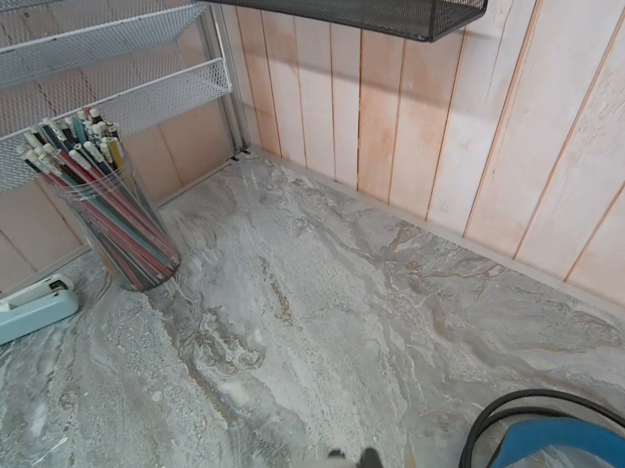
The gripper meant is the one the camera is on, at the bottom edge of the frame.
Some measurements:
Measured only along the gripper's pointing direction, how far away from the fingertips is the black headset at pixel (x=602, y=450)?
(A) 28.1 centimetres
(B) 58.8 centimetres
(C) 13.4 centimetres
(C)
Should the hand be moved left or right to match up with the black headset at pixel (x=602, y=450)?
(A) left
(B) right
(B)
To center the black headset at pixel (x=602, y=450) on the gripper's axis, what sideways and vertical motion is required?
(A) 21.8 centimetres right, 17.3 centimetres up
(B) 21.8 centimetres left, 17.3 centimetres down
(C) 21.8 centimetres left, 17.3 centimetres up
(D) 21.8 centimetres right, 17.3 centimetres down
(D)
